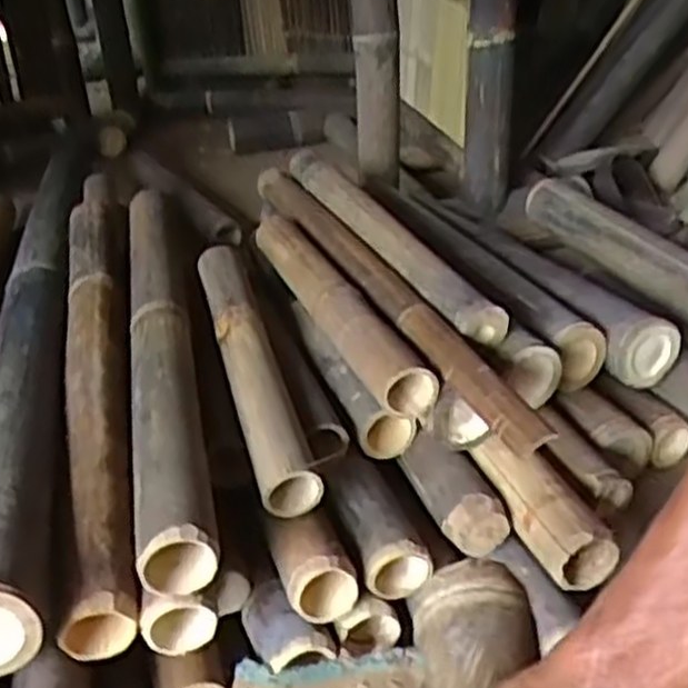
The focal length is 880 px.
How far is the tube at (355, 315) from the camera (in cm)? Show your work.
Edges: (258, 227), (427, 411)
Physical size ≈ 26.1 cm
Size in the image = √((427 − 258)² + (411 − 227)²) = 250 px
Distance = focal length × physical size / size in the image = 880 × 26.1 / 250 = 91.9 cm
